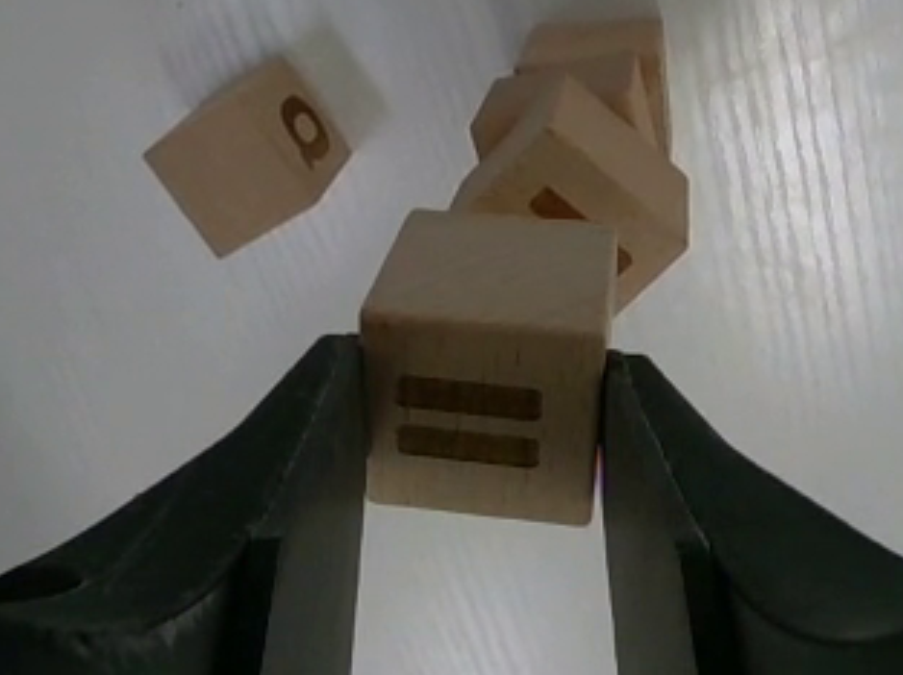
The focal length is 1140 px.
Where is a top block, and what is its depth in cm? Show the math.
Pixel: (486, 405)
Edges: (468, 512), (495, 218)
Apparent span = sqrt((495 - 468)**2 + (512 - 218)**2) = 295 px
Actual span ~ 3.9 cm
Depth = focal length * actual span / apparent span = 1140 * 3.9 / 295 = 15.1 cm
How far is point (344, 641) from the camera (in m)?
0.12
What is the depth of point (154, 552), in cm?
8.0
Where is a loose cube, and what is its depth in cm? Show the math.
Pixel: (249, 154)
Edges: (180, 206), (324, 110)
Apparent span = sqrt((324 - 180)**2 + (206 - 110)**2) = 173 px
Actual span ~ 4.0 cm
Depth = focal length * actual span / apparent span = 1140 * 4.0 / 173 = 26.4 cm
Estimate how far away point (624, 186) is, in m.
0.18
